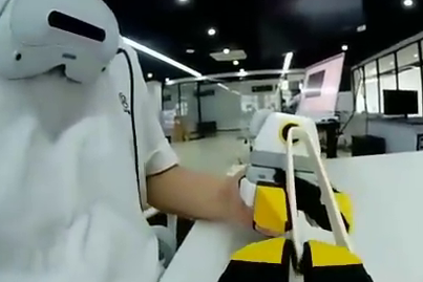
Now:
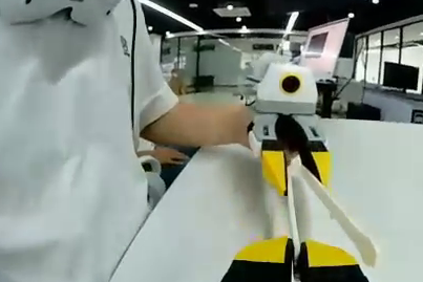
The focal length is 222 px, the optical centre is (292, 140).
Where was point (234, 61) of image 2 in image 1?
[235, 104]
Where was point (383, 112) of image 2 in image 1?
[388, 141]
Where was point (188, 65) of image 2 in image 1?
[190, 111]
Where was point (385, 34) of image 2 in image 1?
[380, 61]
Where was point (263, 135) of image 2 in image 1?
moved
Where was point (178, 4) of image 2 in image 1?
[176, 51]
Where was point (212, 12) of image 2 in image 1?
[209, 56]
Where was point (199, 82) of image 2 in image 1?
[202, 128]
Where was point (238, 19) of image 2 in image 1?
[235, 62]
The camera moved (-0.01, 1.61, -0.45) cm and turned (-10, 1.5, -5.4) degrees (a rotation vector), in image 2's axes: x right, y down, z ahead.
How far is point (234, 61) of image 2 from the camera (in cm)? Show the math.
Match in image 1: (235, 104)
Lens distortion: too large to triangulate
Depth by eye ≈ 485.4 cm
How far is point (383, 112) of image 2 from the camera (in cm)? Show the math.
Match in image 1: (388, 141)
Lens distortion: too large to triangulate
Depth by eye ≈ 254.8 cm
